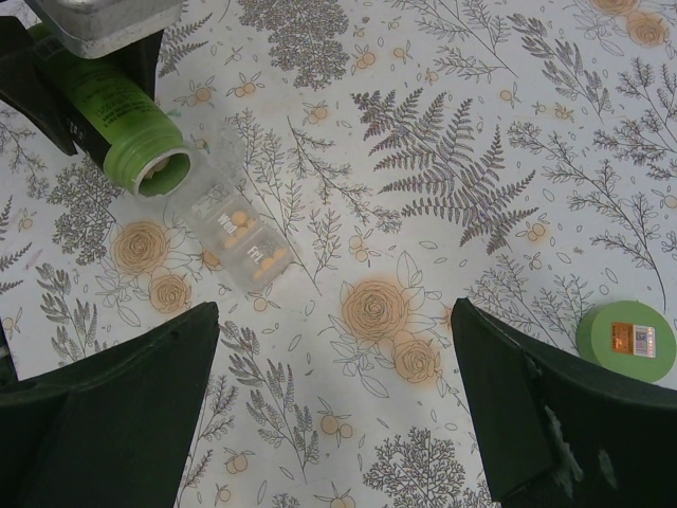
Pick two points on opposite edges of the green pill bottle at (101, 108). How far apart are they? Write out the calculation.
Real size ~ 4.4 cm
Endpoints: (73, 135), (132, 80)
Size in pixels = sqrt((132 - 73)**2 + (135 - 80)**2) = 81 px
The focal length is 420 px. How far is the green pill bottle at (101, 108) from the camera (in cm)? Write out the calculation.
Distance from the camera = focal length * real size / size in pixels = 420 * 4.4 / 81 = 22.8 cm
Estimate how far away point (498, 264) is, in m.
0.28
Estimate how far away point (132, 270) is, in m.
0.29
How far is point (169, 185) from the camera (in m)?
0.26
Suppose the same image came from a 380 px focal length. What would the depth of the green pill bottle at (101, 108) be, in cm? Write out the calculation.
Distance from the camera = focal length * real size / size in pixels = 380 * 4.4 / 81 = 20.6 cm
